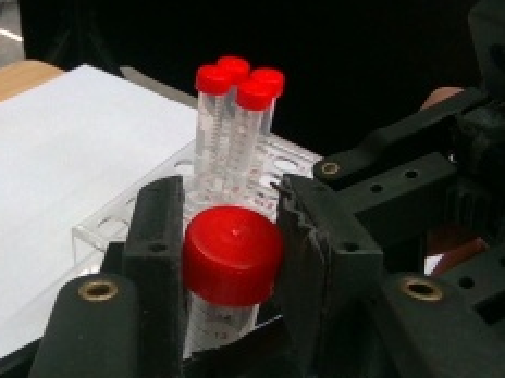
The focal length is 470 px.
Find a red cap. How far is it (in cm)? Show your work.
Position in the image: (233, 242)
Edge pixels: (232, 207), (232, 305)
Size in the image = 305 - 207 = 98 px
Actual size ~ 1.9 cm
Distance from the camera = focal length * actual size / size in the image = 470 * 1.9 / 98 = 9.1 cm
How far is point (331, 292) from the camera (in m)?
0.072
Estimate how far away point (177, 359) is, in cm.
7.9
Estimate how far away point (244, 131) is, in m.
0.292
